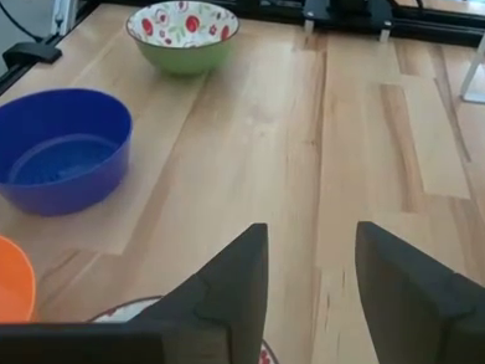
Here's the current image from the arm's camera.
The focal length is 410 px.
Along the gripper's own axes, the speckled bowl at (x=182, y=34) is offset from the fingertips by 0.13 metres left, 0.04 metres up and 0.42 metres forward.
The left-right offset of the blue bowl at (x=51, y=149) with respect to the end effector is 0.21 metres left.
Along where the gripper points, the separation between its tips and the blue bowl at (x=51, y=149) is 0.25 metres.
